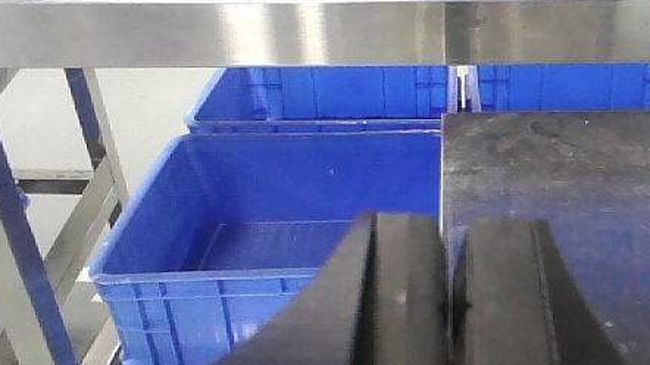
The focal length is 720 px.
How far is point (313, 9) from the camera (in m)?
0.59
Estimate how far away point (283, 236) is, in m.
1.16
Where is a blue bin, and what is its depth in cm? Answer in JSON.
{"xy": [236, 220], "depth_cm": 119.1}
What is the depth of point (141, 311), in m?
0.85
